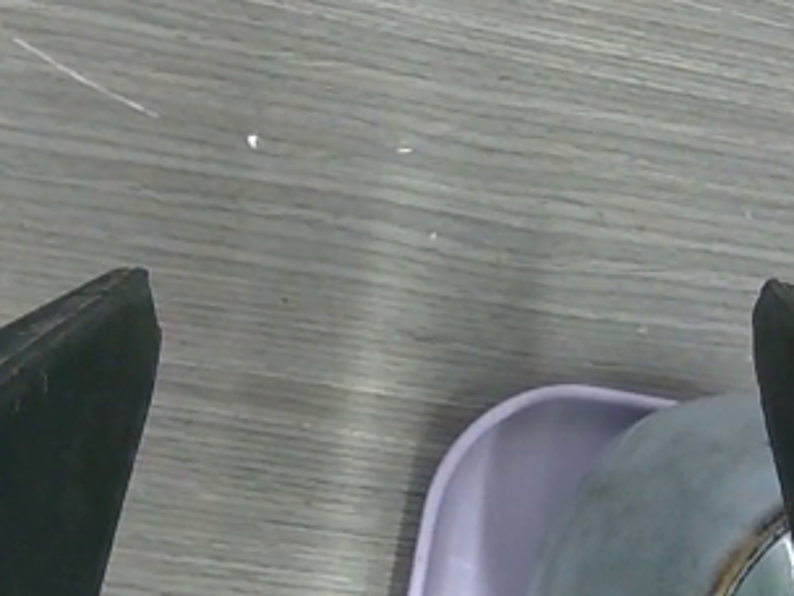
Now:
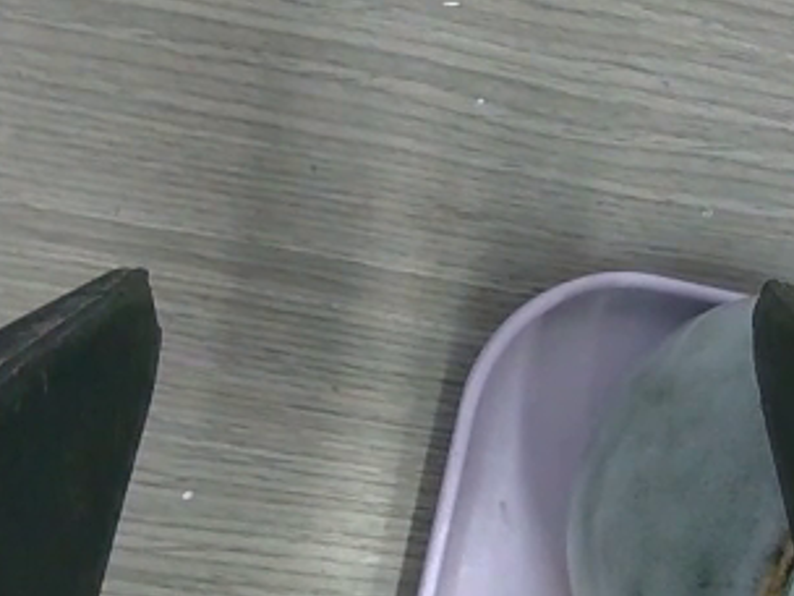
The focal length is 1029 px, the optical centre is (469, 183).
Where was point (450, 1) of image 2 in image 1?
[403, 148]
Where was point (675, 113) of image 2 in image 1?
[608, 240]
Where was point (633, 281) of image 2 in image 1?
[578, 392]
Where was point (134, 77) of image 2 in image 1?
[123, 224]
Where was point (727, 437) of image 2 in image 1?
[652, 524]
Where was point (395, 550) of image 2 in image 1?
out of view
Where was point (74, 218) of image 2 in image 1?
hidden
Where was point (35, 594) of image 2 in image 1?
on the gripper
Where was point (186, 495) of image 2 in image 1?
out of view
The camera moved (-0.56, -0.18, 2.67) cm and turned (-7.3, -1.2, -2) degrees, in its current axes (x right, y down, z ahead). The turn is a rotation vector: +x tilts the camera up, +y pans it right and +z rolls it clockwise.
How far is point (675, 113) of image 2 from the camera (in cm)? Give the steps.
In image 1: (608, 240)
Lens distortion: small
With the camera's turn undone = (608, 240) rotated by (7.3, 1.2, 2) degrees = (630, 114)
Parallax in x = 630 - 675 = -45 px
Pixels from centre = 630 - 469 = 161 px
Depth = (focal length * move right - pixels from centre * move ahead) / parallax = (1029 * (-0.56) - 161 * 2.67) / (-45) = (-576.24 - 429.87) / (-45) = -1006.11 / (-45) = 22.4 cm
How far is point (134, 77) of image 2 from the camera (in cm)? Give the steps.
In image 1: (123, 224)
Lens distortion: small
With the camera's turn undone = (123, 224) rotated by (7.3, 1.2, 2) degrees = (147, 81)
Parallax in x = 147 - 134 = 13 px
Pixels from centre = 147 - 469 = -322 px
Depth = (focal length * move right - pixels from centre * move ahead) / parallax = (1029 * (-0.56) - (-322) * 2.67) / 13 = (-576.24 - (-859.74)) / 13 = 283.5 / 13 = 21.8 cm
